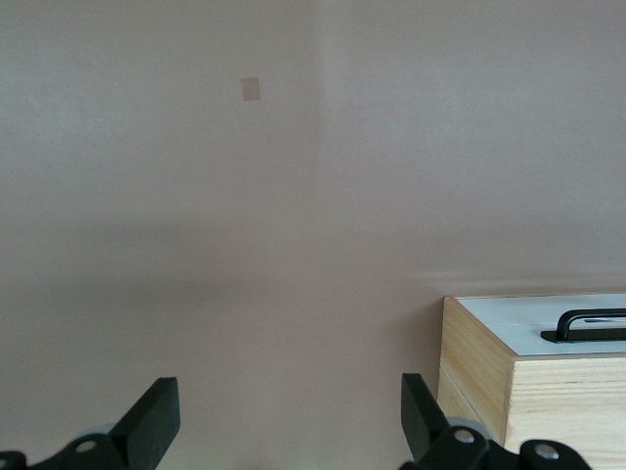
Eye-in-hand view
> how far from the handle are the gripper tips right now
a) 24.3cm
b) 43.1cm
c) 13.7cm
b
